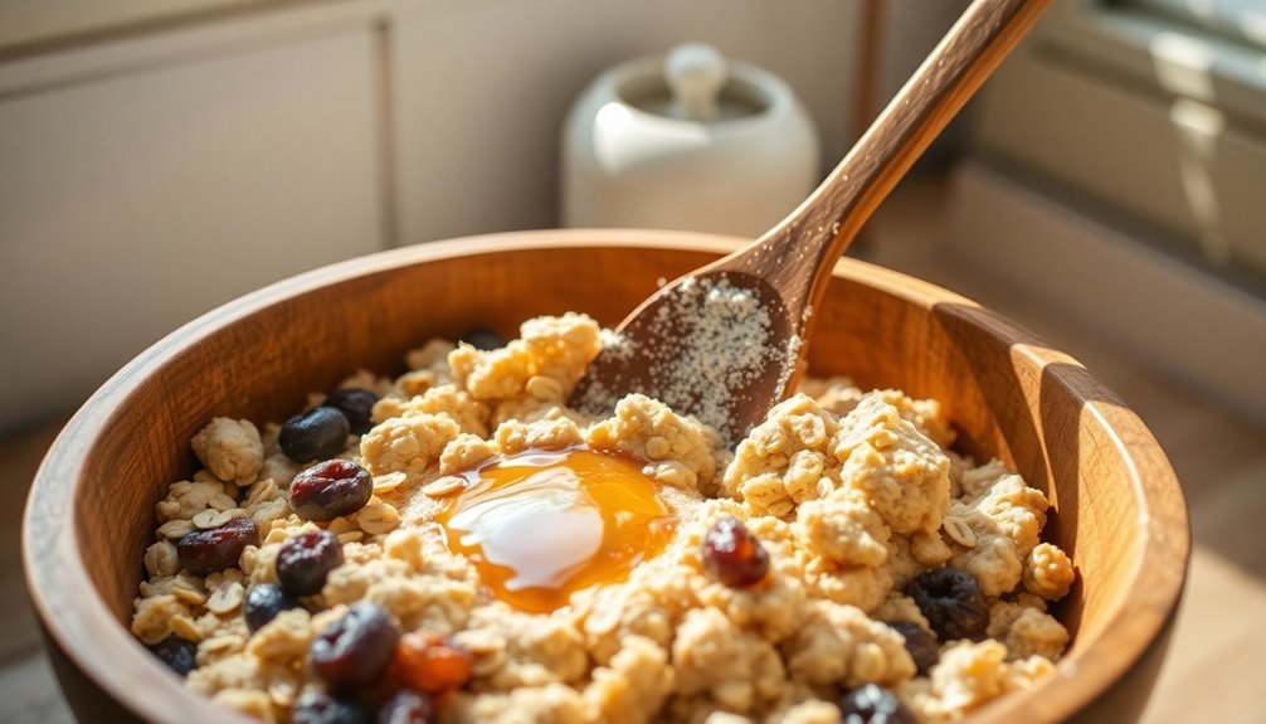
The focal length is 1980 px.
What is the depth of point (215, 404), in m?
0.476
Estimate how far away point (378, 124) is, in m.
0.721
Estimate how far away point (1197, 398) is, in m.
0.725
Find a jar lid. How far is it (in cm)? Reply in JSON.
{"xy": [699, 87], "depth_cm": 69.8}
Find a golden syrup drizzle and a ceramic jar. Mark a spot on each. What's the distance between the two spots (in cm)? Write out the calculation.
Golden syrup drizzle: at (556, 523), depth ≈ 44.7 cm
Ceramic jar: at (687, 146), depth ≈ 68.4 cm
Offset across the image ≈ 11.7 cm
Depth offset = 68.4 - 44.7 = 23.7 cm
Straight-line distance = √(offset across the image² + depth offset²) = √(11.7² + 23.7²) = 26.4 cm
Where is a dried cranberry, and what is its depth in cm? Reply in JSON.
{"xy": [355, 649], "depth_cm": 39.4}
